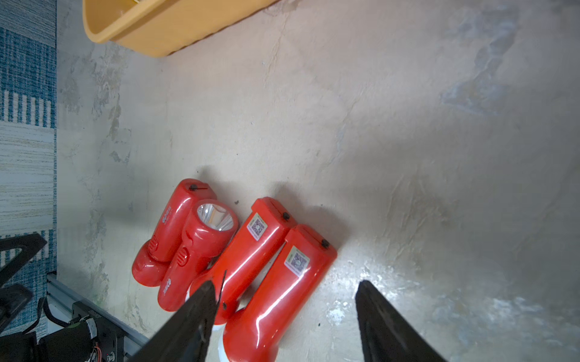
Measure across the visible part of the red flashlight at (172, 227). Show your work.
Physical span ≈ 12.5 cm
Opposite edges: (138, 282), (202, 182)
Apparent span = √((202 - 138)² + (282 - 182)²) = 119 px
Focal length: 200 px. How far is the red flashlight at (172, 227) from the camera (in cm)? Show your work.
Distance = focal length × physical span / apparent span = 200 × 12.5 / 119 = 21.0 cm
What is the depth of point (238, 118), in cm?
21.3
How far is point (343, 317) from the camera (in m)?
0.160
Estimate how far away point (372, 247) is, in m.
0.150
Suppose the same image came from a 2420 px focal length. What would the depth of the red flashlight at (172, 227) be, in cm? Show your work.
Distance = focal length × physical span / apparent span = 2420 × 12.5 / 119 = 254.2 cm
